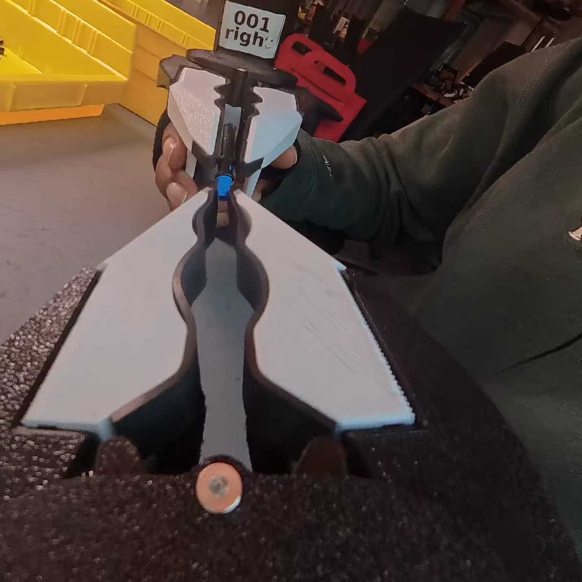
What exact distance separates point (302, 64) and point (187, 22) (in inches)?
22.73

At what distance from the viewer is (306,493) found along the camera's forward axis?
0.186 ft

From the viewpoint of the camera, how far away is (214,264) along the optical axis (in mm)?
320

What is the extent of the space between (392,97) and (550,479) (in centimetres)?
113.1

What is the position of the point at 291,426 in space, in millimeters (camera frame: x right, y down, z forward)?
(-1, 23, 75)

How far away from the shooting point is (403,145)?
0.427 meters

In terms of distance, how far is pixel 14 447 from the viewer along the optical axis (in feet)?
0.190

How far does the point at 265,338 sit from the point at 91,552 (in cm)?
4.3

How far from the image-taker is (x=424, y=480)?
0.065m

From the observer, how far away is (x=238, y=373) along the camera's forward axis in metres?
0.256

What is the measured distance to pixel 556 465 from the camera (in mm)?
201

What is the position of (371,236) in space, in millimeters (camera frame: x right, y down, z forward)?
(82, -64, 452)

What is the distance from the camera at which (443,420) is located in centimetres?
7.3

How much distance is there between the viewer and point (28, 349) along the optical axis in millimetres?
71

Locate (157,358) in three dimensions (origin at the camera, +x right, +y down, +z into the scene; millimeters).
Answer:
(-26, 12, 74)
